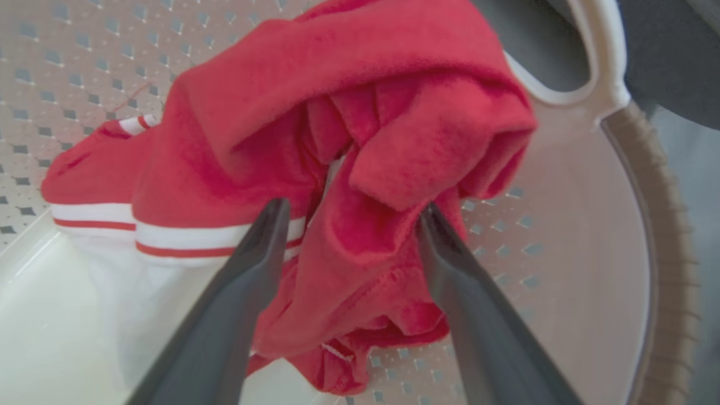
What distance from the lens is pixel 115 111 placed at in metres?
0.162

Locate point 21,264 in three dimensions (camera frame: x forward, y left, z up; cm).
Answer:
(16.9, 17.7, -3.3)

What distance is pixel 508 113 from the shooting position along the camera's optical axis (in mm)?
74

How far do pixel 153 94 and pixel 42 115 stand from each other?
1.87 inches

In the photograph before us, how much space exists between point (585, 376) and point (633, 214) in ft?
0.171

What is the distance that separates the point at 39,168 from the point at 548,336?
9.06 inches

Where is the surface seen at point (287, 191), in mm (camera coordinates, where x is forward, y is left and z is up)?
(104, 23, 4)

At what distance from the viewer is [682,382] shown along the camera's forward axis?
8.2 centimetres

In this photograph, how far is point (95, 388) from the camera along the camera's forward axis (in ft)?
0.579

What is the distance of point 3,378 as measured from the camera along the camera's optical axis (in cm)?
16.5

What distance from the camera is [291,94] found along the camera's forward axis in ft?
0.262

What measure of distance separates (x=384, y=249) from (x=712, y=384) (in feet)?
1.305

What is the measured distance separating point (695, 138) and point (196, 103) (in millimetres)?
458

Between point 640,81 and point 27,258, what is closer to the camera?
point 27,258

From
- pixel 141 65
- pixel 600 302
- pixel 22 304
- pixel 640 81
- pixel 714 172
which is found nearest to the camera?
pixel 600 302

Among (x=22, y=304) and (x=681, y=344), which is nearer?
(x=681, y=344)

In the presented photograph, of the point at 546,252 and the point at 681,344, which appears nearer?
the point at 681,344

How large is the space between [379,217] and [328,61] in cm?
4.1

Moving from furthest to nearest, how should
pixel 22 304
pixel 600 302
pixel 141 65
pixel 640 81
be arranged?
pixel 640 81, pixel 22 304, pixel 141 65, pixel 600 302

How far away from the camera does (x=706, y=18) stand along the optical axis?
17.9cm

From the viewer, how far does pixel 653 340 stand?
3.58 inches

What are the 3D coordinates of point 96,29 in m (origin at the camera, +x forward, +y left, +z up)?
(0.123, 0.103, 0.067)

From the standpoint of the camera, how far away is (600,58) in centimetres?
9.1
